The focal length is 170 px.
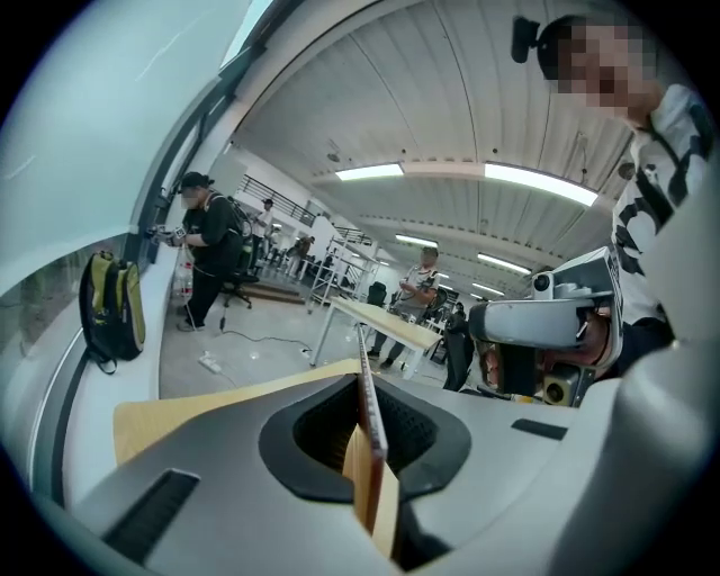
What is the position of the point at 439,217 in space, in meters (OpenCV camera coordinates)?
(1.697, -1.549, 3.183)

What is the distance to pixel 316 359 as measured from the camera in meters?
1.67

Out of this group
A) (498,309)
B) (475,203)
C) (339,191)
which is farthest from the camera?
(339,191)

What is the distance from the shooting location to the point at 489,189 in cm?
180.1

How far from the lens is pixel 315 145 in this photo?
2251mm

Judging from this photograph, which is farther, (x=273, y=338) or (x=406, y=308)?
(x=406, y=308)

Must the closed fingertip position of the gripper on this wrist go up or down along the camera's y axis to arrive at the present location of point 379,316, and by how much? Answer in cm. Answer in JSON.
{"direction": "down", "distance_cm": 18.3}

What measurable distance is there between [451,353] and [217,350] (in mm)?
1939

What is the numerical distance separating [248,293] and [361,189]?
3017 mm

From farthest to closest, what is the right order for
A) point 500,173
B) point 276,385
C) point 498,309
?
point 500,173 > point 276,385 > point 498,309

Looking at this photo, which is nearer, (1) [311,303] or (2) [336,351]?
(2) [336,351]

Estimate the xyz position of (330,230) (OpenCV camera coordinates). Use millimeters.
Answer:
(-804, -1788, 4714)

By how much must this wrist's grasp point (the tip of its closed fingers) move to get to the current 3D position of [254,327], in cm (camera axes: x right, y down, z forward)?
(-126.5, 38.9, 175.5)

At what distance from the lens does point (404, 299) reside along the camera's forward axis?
2.15 m

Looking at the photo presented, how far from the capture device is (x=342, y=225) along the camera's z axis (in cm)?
518.8

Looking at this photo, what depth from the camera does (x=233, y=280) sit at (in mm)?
2160

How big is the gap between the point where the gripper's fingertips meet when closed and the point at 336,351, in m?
2.26

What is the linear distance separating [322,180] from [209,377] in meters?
3.75

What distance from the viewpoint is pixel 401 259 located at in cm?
522.9

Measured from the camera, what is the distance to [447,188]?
2.25 m

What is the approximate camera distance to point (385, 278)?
5.42 meters

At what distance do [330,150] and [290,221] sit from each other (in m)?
2.94

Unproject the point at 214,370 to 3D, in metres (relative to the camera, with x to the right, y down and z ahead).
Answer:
(-1.038, 0.572, 0.944)

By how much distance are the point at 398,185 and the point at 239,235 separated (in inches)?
104.28

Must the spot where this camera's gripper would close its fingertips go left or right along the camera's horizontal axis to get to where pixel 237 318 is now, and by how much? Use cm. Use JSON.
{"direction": "left", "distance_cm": 150.2}

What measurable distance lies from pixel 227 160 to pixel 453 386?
10.837 feet

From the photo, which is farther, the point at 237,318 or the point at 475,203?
the point at 475,203
